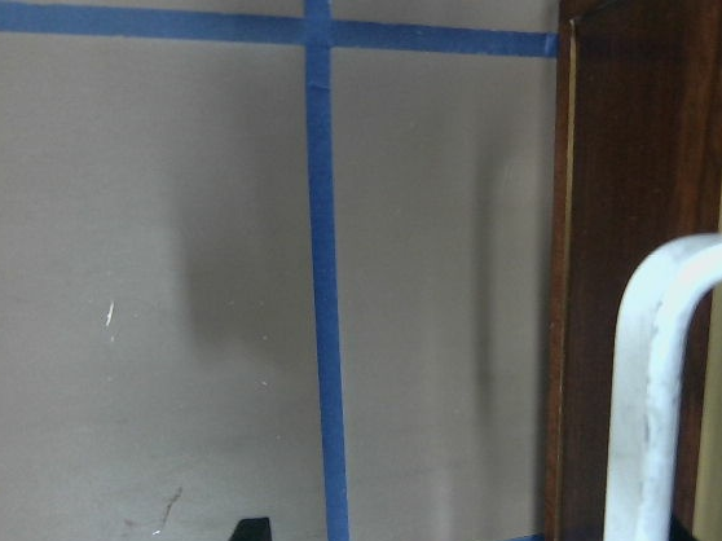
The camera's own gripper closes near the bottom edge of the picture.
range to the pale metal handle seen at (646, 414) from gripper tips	6.1 cm
